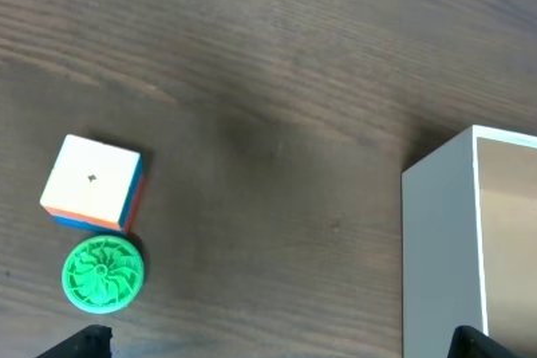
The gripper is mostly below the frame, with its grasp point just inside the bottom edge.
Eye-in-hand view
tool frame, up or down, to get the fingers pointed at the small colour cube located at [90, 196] It's down.
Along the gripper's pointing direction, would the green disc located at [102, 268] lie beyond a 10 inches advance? No
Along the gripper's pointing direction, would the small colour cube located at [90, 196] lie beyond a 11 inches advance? No
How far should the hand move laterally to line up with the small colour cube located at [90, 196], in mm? Maybe 117 millimetres left.
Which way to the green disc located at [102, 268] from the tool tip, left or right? Should be left.
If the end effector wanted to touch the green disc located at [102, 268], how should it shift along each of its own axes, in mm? It's 114 millimetres left, 98 millimetres down and 166 millimetres forward.
